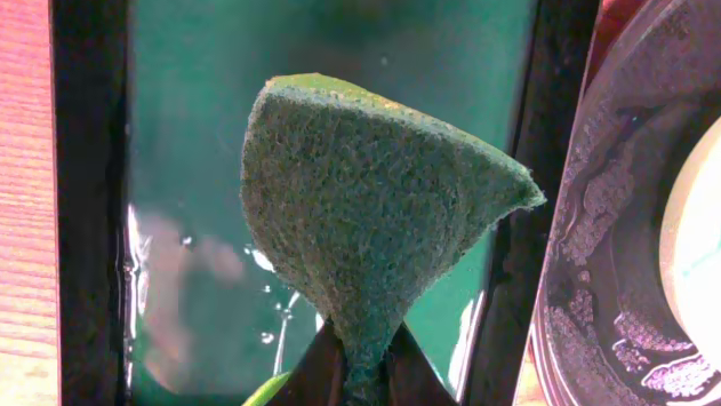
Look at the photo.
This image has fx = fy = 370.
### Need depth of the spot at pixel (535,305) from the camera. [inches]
6.2

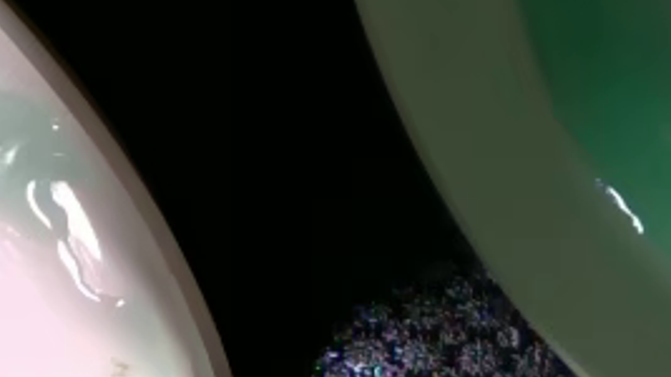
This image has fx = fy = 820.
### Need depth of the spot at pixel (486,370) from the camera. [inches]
4.0

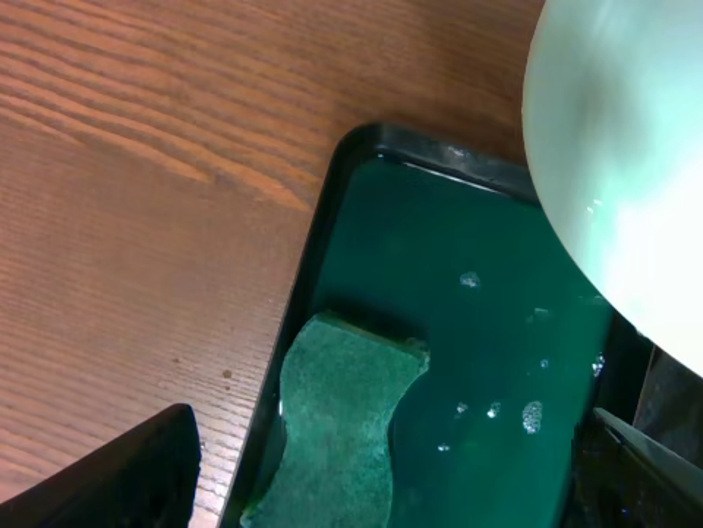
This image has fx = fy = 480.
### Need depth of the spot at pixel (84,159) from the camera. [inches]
11.1

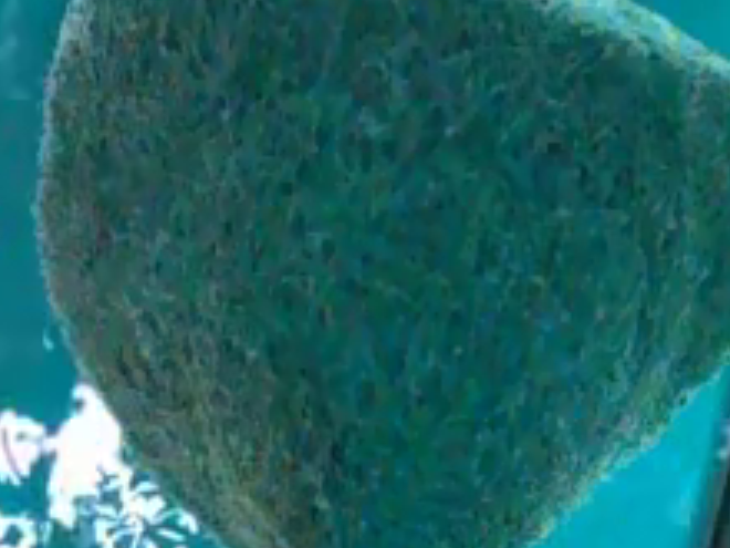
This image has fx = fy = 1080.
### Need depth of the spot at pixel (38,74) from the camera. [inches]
7.5

